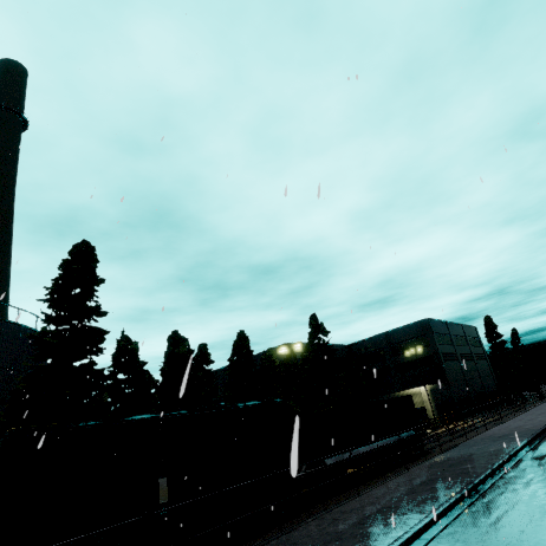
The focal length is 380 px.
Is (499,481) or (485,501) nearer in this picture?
(485,501)

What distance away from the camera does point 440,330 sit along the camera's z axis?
6018cm

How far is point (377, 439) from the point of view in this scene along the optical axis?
2367 centimetres

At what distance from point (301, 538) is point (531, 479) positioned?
9827 mm

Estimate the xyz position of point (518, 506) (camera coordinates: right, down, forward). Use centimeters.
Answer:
(830, 792, 1209)

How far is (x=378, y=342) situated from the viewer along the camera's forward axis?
63.5m

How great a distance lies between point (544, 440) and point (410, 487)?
1237 centimetres

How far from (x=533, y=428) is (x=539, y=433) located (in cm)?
309

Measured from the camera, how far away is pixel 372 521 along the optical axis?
44.0 feet

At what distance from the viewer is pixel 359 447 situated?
22.2m

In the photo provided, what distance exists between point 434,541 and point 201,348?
5162 cm

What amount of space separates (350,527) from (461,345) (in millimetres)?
60113

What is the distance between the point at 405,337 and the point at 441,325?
6.97 meters

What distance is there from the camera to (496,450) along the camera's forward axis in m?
21.4

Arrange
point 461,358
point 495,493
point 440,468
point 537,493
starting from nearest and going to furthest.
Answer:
point 537,493 < point 495,493 < point 440,468 < point 461,358

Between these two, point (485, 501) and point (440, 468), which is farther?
point (440, 468)

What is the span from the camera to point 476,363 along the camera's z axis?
66.3 m

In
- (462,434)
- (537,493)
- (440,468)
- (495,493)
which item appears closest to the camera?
(537,493)

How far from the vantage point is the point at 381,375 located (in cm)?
6227

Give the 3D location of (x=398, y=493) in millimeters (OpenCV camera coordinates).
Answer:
(5748, 9979, 16716)

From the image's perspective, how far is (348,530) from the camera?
1316cm

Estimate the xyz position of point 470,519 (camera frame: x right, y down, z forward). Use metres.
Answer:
(6.56, 8.16, 11.99)

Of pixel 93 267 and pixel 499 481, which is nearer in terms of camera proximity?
pixel 499 481
